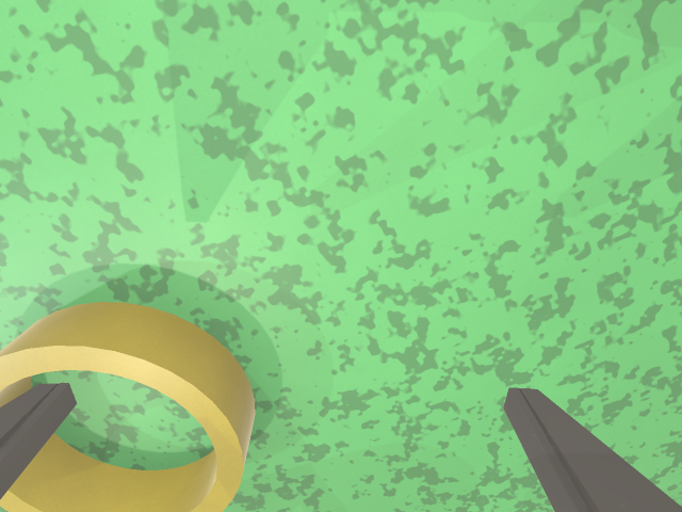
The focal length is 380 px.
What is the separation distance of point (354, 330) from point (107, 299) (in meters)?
0.086

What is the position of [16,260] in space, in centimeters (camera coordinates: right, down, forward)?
(-10.5, 0.2, 12.2)

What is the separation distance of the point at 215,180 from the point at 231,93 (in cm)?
2.5

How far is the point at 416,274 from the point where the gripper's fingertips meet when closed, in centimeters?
6.2

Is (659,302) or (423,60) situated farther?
(659,302)

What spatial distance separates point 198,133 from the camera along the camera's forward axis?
10.9cm

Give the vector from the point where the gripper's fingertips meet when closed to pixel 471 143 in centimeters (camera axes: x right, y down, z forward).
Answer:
(5.0, -6.6, 2.4)

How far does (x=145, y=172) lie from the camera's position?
0.112 m

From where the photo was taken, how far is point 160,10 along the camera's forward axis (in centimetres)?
9.6

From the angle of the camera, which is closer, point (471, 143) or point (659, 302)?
point (471, 143)

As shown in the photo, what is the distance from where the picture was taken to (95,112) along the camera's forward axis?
10.5cm

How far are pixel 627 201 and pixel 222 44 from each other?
0.131 m

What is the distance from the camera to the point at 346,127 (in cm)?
10.9

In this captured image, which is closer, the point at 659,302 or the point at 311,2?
the point at 311,2

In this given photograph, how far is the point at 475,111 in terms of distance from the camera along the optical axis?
10.9cm

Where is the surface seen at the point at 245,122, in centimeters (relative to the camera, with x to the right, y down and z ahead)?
(-2.7, -3.8, 10.8)

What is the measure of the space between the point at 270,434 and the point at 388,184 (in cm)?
11.4

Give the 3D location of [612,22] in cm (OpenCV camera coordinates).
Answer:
(7.2, -6.2, 10.1)

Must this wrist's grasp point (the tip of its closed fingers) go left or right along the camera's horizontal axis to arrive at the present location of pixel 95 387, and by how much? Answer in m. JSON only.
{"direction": "left", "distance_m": 0.083}

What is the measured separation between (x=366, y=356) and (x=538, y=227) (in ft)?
0.248

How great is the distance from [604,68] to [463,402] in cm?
12.5

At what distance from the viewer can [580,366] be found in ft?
0.489

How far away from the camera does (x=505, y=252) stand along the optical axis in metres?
0.128

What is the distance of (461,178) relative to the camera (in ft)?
0.383
